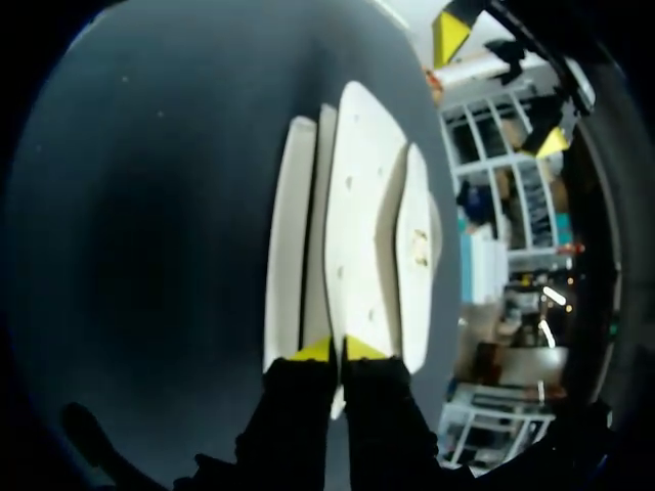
How far away from the viewer does the spot at (452,422) sit in m? Use a full sentence.
By my estimate, the spot at (452,422) is 2.34 m from the camera.

the depth at the bag at (358,226) in m? Use a full sentence.
In camera coordinates, the bag at (358,226) has a depth of 0.12 m.

Ranking the spot at (204,300) and the spot at (453,172) by distance from the camera, which comes out farther? Use a full sentence.
Of the pair the spot at (204,300) and the spot at (453,172), the one farther out is the spot at (453,172).

The spot at (444,342) is how far from the camera in m? Use a full sentence.
In camera coordinates, the spot at (444,342) has a depth of 0.35 m.

